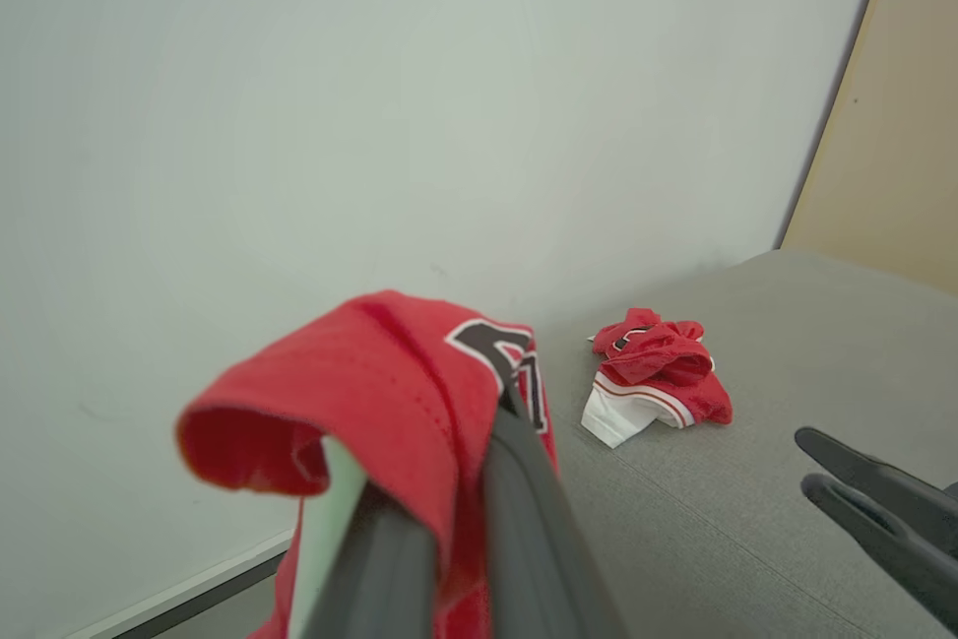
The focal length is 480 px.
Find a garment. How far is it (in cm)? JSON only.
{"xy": [657, 384], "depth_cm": 53.4}
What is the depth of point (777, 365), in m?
0.648
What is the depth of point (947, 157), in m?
1.159
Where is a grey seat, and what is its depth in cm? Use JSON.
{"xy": [854, 354], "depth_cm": 68.9}
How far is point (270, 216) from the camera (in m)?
0.508
